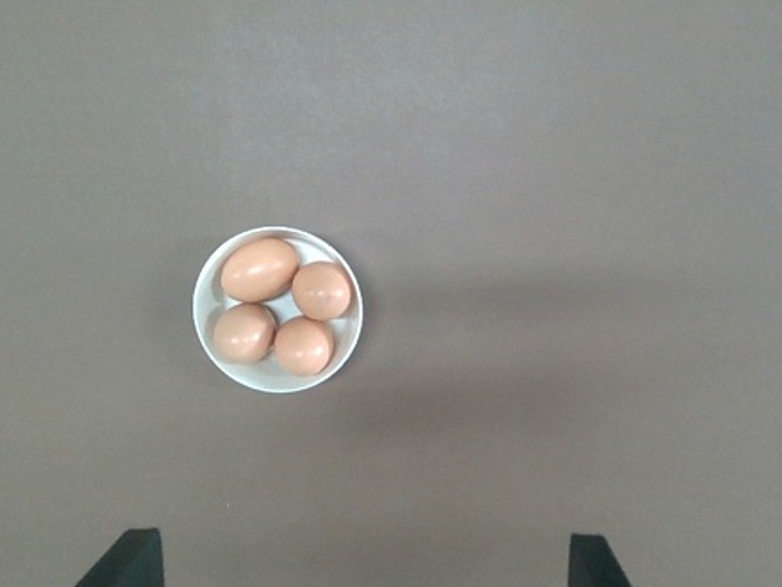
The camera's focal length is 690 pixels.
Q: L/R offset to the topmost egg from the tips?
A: left by 3.9 inches
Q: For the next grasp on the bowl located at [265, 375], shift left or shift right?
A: left
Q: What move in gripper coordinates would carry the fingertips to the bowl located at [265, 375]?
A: left by 3.8 inches; down by 1.4 inches; forward by 13.2 inches
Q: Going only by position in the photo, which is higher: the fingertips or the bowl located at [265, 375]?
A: the bowl located at [265, 375]
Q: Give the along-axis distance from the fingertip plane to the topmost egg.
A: 13.1 inches
